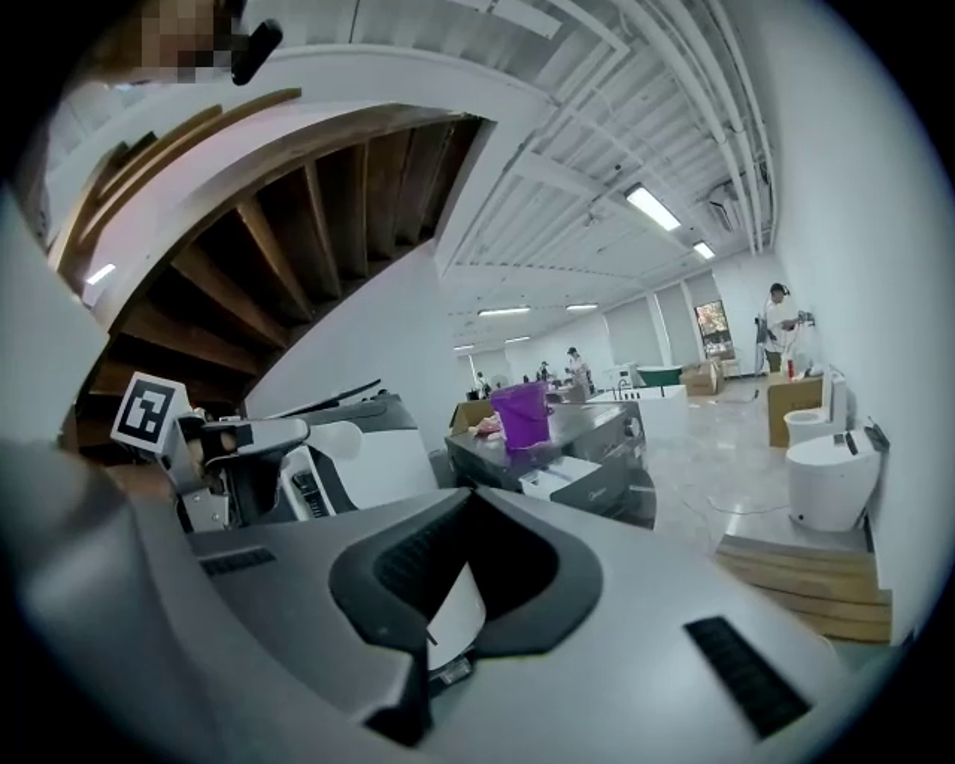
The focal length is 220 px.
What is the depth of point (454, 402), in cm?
203.2
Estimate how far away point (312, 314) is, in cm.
143.6
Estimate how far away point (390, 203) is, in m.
1.13
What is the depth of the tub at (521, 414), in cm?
60.0
